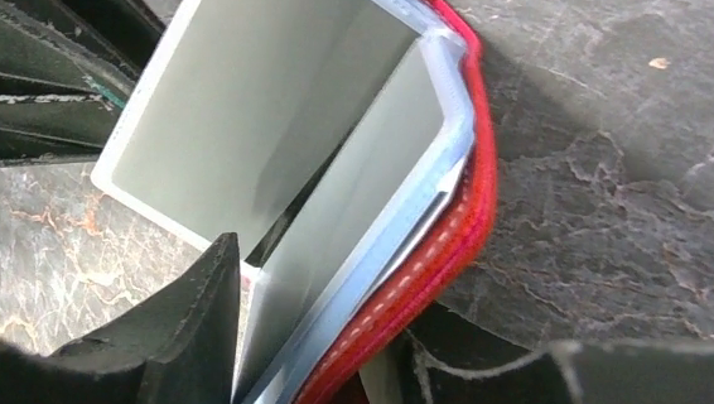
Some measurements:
<question>Could you tell me how far apart the spot at column 376, row 184 and the spot at column 183, row 123 really are?</question>
<answer>2.4 in</answer>
<question>Depth to the spot at column 260, row 142, please.</question>
<answer>5.7 in</answer>
<question>What's the distance from my viewpoint to the spot at column 298, row 376?</question>
<answer>3.8 in</answer>
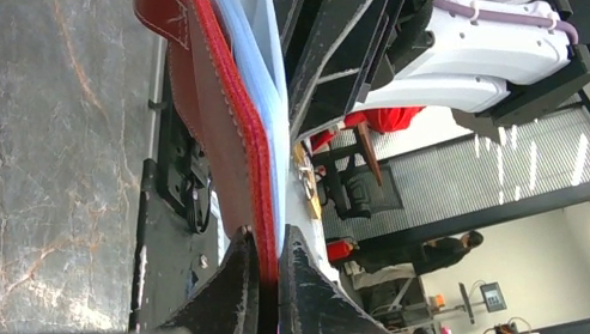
<question>Could you tell me how far apart the spot at column 582, row 61 and the spot at column 509, row 180 really are?</question>
<answer>170.7 in</answer>
<question>Depth to the spot at column 480, row 289, please.</question>
<answer>166.3 in</answer>
<question>What's the distance from my viewpoint to the spot at column 150, row 290?</question>
<answer>13.6 in</answer>
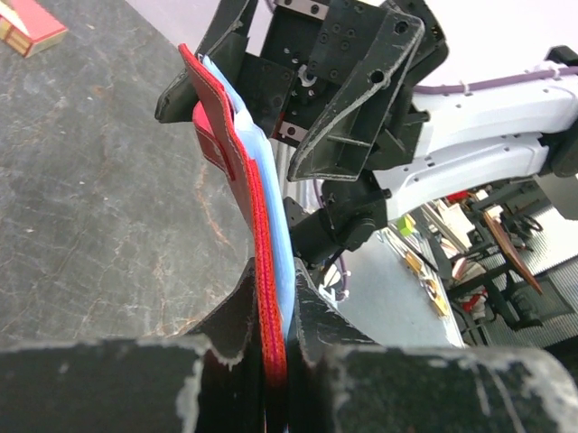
<question>Could you tell me how far apart the spot at column 446, row 167 and the spot at column 526, row 235 really are?</question>
<answer>187.6 in</answer>
<question>Depth to the spot at column 526, row 235, please.</question>
<answer>176.4 in</answer>
<question>What's the distance from my viewpoint to the spot at column 61, row 331?</question>
<answer>10.2 in</answer>
